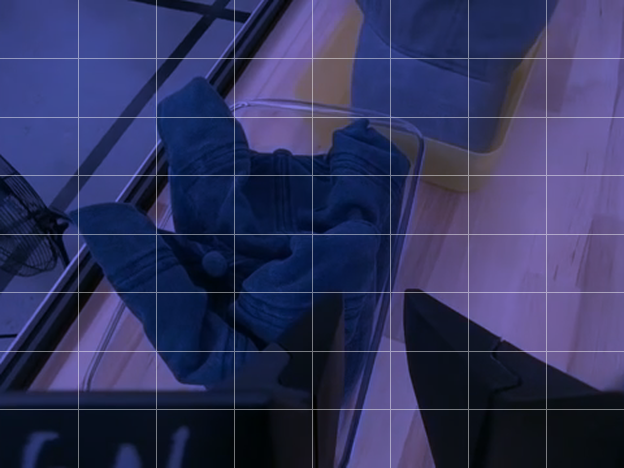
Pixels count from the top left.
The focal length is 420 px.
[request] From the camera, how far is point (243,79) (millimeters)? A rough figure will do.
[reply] approximately 492 millimeters
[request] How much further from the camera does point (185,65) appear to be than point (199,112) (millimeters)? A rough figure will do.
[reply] approximately 1794 millimeters
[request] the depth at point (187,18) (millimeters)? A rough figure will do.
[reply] approximately 2240 millimeters
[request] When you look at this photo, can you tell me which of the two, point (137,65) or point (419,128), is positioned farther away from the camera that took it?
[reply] point (137,65)
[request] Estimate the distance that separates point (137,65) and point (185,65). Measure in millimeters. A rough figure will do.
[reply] approximately 257 millimeters
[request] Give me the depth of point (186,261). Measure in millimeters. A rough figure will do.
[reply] approximately 272 millimeters
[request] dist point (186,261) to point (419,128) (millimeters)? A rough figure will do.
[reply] approximately 228 millimeters
